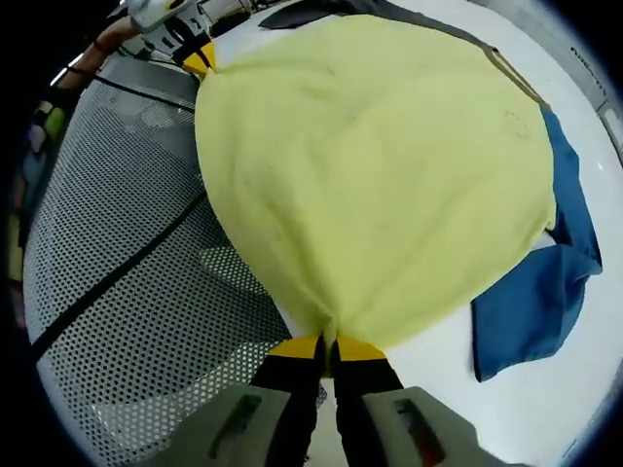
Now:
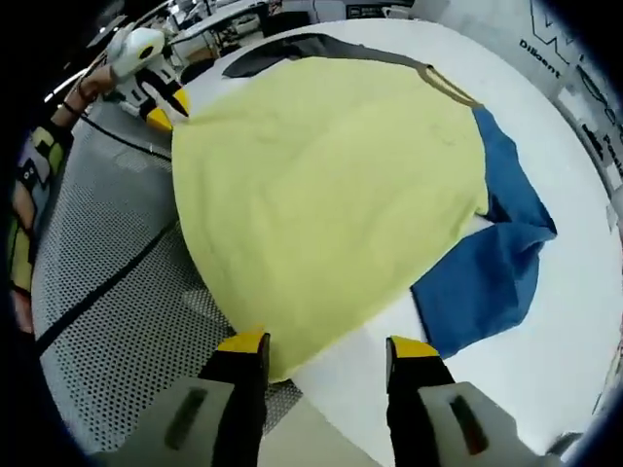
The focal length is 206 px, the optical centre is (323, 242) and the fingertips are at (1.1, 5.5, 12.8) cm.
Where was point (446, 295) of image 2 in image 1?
[501, 313]
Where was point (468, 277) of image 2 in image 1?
[523, 298]
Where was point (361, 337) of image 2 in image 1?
[413, 348]
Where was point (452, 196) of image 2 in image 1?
[525, 200]
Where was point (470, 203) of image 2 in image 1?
[543, 214]
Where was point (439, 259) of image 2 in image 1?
[506, 272]
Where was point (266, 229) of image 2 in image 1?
[312, 200]
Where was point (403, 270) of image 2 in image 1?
[474, 279]
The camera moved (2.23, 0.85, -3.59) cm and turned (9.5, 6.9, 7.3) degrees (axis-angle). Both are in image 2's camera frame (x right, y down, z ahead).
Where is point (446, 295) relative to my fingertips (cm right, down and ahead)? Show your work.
In image 1: (501, 313)
Lens distortion: too large to triangulate
Depth by eye ≈ 13.8 cm
Right of the camera ≈ 9.7 cm
Down from the camera ≈ 4.1 cm
From the fingertips = (right, down, depth) - fingertips = (9.7, 4.1, 13.8) - (1.1, 5.5, 12.8) = (8.6, -1.4, 1.0) cm
Would closing now pinch that exact spot? no
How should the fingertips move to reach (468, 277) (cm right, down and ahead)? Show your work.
In image 1: (523, 298)
Lens distortion: too large to triangulate
Depth by eye ≈ 13.9 cm
Right of the camera ≈ 12.1 cm
Down from the camera ≈ 2.9 cm
From the fingertips = (right, down, depth) - fingertips = (12.1, 2.9, 13.9) - (1.1, 5.5, 12.8) = (11.0, -2.6, 1.1) cm
Would closing now pinch that exact spot? no
